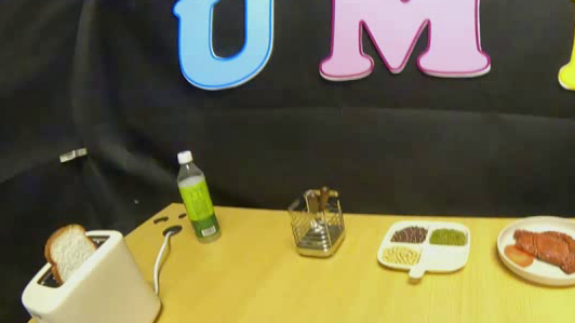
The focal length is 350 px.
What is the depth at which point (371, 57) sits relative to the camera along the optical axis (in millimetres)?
717

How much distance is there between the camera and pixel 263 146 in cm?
88.6

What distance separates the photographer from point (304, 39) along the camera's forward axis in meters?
0.768

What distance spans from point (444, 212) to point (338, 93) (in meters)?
0.394

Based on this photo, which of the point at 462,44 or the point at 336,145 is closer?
the point at 462,44

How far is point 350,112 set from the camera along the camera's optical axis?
2.526ft

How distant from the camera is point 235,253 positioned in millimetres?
711

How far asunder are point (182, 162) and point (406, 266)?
51.7cm

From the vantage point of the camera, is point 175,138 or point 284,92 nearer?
point 284,92

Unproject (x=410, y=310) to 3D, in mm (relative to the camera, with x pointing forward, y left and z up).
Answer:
(434, -156, -240)

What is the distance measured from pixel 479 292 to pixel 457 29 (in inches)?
22.86

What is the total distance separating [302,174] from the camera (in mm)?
863

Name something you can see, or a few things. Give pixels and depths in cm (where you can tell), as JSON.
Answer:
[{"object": "green-labelled bottle", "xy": [198, 200], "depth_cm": 76.4}, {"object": "clear glass holder", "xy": [317, 221]}, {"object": "white toaster", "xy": [94, 309]}]

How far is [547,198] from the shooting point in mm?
630

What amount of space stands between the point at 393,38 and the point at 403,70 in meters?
0.084

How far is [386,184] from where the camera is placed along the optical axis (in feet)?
2.562

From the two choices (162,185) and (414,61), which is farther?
(162,185)

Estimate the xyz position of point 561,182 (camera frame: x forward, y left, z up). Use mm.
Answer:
(608, -593, -42)
